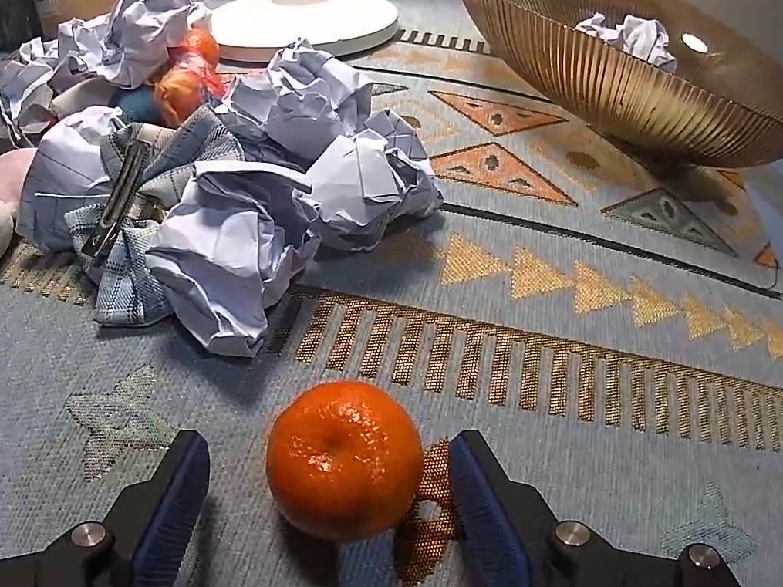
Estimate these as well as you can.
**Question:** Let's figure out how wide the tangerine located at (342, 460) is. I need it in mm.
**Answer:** 37

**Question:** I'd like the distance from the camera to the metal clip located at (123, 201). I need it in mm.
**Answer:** 168

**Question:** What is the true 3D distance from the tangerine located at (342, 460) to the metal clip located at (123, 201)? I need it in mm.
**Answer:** 131

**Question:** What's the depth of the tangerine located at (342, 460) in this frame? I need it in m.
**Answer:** 0.100

